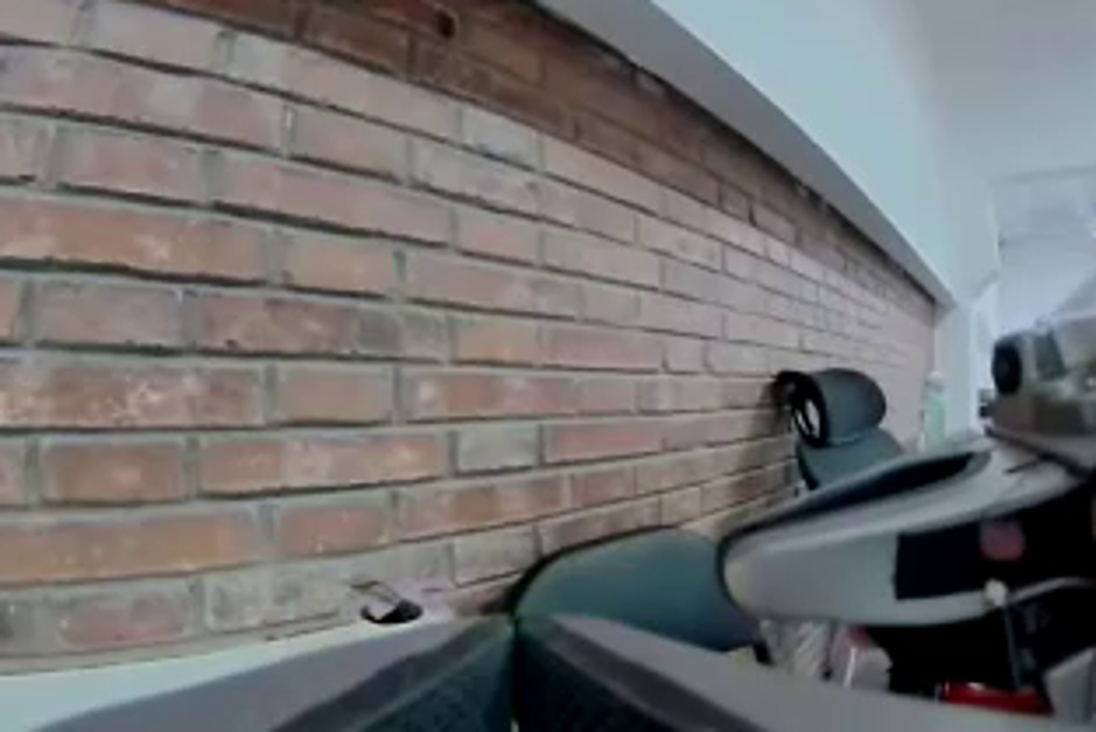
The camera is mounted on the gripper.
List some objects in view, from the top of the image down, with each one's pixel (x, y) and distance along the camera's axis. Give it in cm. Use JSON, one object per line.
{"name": "black office chair", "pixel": [838, 436], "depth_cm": 83.6}
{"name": "black office chair", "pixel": [667, 583], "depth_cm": 60.1}

